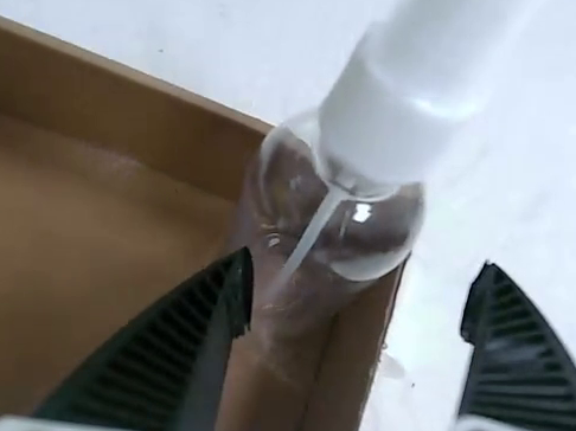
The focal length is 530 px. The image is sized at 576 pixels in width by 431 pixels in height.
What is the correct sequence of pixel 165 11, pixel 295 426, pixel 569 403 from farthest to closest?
pixel 165 11 > pixel 295 426 > pixel 569 403

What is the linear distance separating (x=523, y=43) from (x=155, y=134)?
0.200 meters

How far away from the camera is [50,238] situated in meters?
0.194

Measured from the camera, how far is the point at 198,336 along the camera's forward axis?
104mm

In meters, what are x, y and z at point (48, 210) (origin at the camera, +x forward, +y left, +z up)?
(0.198, 0.088, 0.002)

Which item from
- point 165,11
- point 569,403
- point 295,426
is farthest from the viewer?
point 165,11

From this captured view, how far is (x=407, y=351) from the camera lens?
0.651ft

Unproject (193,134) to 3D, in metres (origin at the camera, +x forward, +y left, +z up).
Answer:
(0.187, 0.033, 0.028)

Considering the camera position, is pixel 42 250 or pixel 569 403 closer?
pixel 569 403

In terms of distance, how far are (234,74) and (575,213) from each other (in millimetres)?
164

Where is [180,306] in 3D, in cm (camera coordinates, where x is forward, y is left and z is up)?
(11.3, 2.3, -1.9)

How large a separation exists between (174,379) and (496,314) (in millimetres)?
64

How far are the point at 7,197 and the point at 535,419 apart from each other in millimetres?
186

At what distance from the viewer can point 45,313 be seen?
0.182 metres

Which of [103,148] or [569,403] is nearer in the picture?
[569,403]

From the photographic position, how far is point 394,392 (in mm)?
191

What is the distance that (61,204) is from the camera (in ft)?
0.656

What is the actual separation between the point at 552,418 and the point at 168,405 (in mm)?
61

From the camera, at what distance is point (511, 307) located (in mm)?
110

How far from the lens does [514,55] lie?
273mm

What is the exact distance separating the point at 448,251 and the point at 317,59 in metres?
0.106

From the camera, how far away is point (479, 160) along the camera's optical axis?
0.241m

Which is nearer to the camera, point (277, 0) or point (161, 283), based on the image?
point (161, 283)
